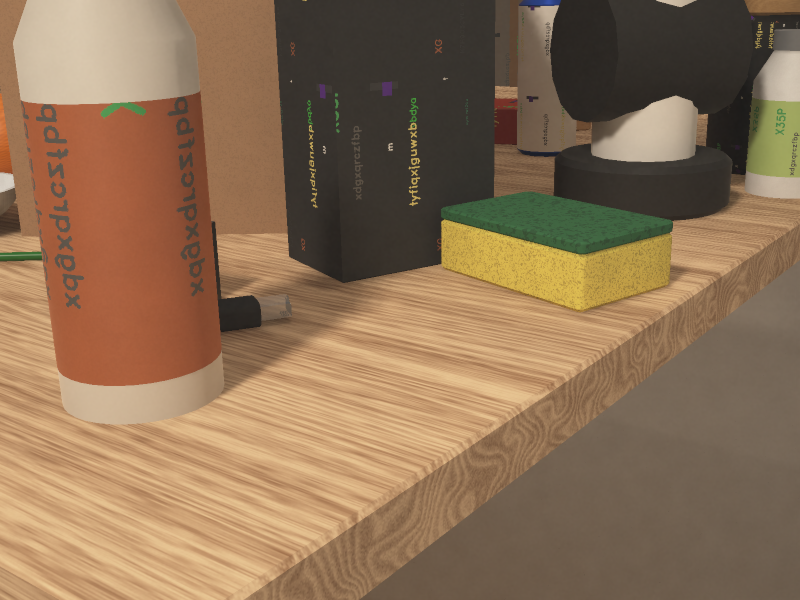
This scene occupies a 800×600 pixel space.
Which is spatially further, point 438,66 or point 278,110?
point 278,110

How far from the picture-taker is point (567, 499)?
173.0 centimetres

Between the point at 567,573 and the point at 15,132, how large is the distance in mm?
1151

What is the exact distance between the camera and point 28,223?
0.63 metres

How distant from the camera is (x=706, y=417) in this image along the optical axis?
203.9 centimetres

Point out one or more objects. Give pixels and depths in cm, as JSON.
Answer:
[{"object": "sponge", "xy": [557, 248], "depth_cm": 46.6}]

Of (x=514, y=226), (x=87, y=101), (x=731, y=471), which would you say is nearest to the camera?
(x=87, y=101)

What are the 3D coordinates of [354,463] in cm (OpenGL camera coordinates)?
(-1.5, -5.4, -32.4)

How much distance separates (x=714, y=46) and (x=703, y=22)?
0.02 meters

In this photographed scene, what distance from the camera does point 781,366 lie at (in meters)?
2.30

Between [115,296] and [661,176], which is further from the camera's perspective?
[661,176]

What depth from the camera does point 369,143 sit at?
1.662 feet

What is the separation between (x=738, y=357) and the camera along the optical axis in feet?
7.73

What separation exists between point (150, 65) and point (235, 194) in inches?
11.70

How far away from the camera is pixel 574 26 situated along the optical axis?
64.8 cm

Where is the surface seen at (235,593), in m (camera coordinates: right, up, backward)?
(-0.043, -0.076, -0.256)

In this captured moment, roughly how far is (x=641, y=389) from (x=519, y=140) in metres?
1.41

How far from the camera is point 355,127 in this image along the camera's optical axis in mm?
500
